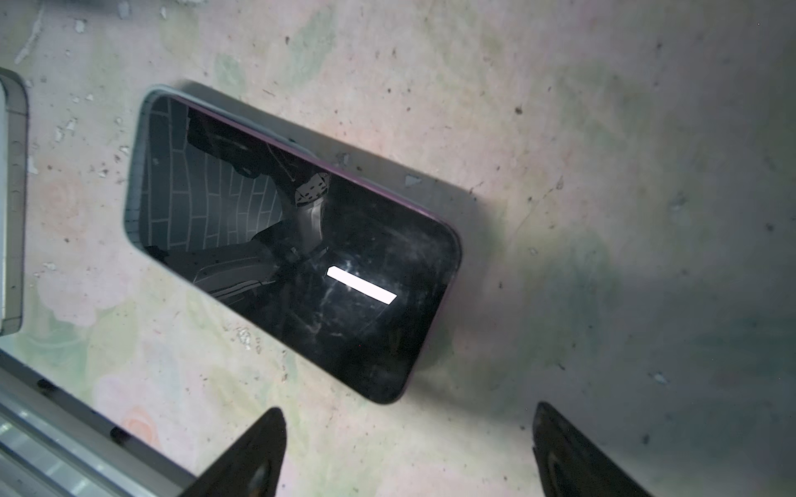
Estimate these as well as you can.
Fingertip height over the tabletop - 2.8 cm.
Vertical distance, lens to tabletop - 11.3 cm.
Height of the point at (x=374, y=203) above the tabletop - 1.8 cm.
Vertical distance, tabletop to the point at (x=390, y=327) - 1.8 cm.
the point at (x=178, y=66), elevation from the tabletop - 0.0 cm.
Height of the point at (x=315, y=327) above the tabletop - 1.5 cm.
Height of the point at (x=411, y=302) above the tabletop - 1.8 cm.
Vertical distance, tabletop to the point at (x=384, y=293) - 1.7 cm.
